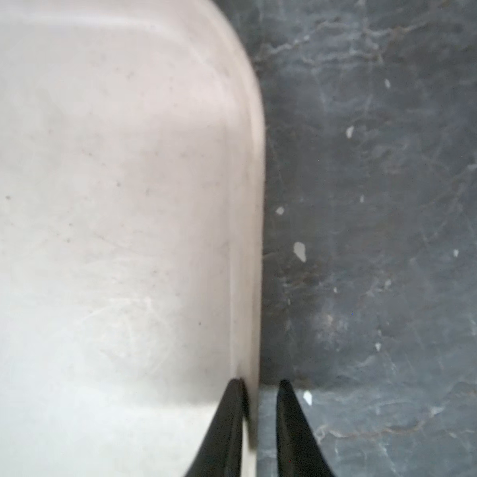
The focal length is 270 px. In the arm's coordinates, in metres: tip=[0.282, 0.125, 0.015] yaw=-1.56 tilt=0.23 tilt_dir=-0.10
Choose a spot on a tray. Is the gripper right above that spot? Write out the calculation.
Tray: pixel (61, 206)
Going straight down, the gripper lands at: (264, 376)
Gap right in the picture: about -0.061 m
Gap up in the picture: about 0.062 m
Picture right, in the arm's axes = (cos(yaw), sin(yaw)) = (cos(-1.56), sin(-1.56)) = (0.011, -1.000)
Picture up, in the arm's axes = (-sin(yaw), cos(yaw)) = (1.000, 0.011)
Move = gap right * picture right + gap up * picture up = -0.061 * (0.011, -1.000) + 0.062 * (1.000, 0.011) = (0.061, 0.062) m
Goal = tip + move = (0.282, 0.125) + (0.061, 0.062) = (0.343, 0.187) m
Distance to move = sqrt(0.061^2 + 0.062^2) = 0.087 m
Lined up (within 0.02 m)? 0.087 >= 0.02, so no
